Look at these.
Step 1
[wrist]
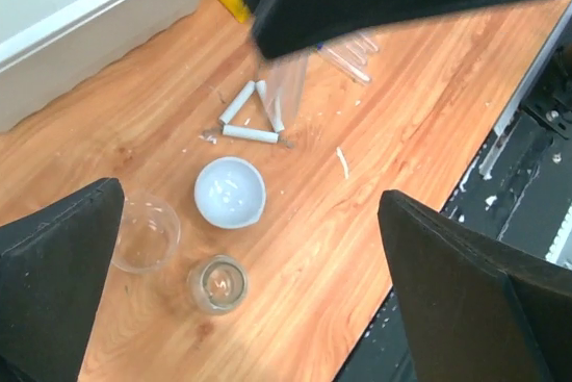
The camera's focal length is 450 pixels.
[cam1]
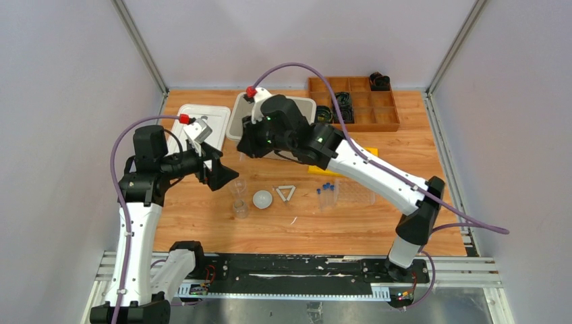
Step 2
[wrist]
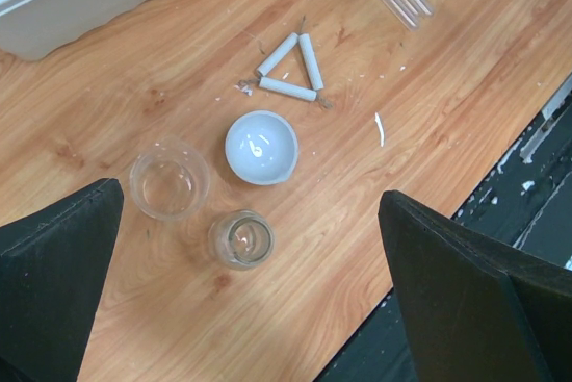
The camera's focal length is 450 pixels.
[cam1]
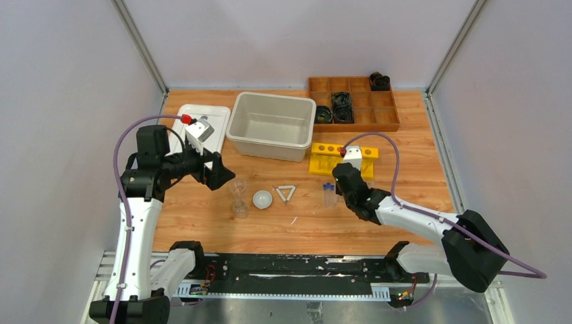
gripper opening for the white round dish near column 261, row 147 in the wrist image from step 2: 6.6 centimeters.
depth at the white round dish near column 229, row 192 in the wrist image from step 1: 41.0 centimeters.
